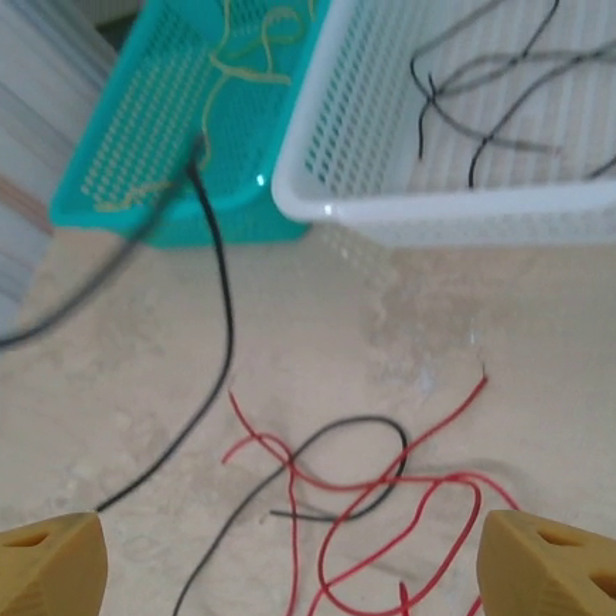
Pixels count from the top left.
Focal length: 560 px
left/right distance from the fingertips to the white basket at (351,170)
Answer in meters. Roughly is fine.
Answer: 0.04 m right
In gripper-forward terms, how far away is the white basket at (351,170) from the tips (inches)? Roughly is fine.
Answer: 14 in
